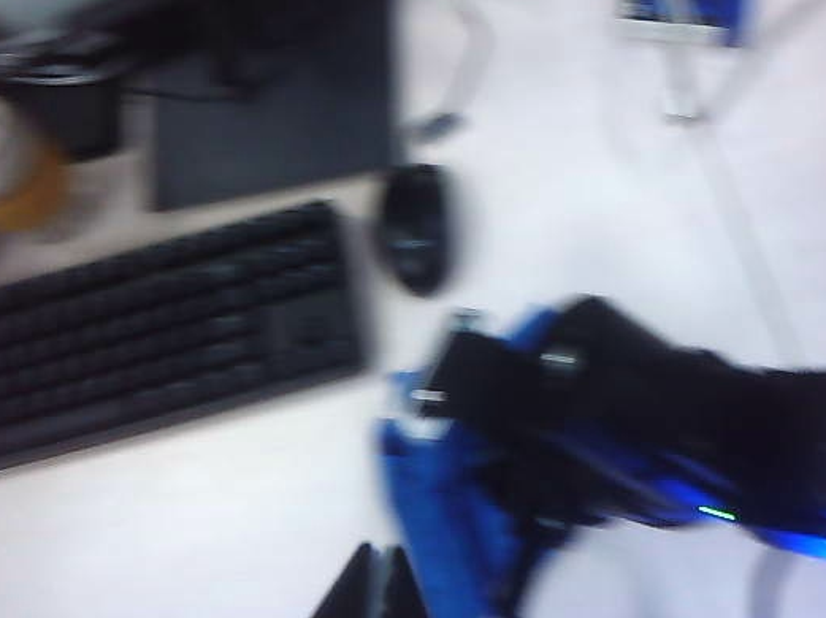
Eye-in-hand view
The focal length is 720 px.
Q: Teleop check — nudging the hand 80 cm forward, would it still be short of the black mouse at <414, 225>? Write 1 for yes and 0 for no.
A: 0
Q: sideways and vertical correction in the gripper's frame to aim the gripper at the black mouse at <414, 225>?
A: left 2.1 cm; down 14.8 cm
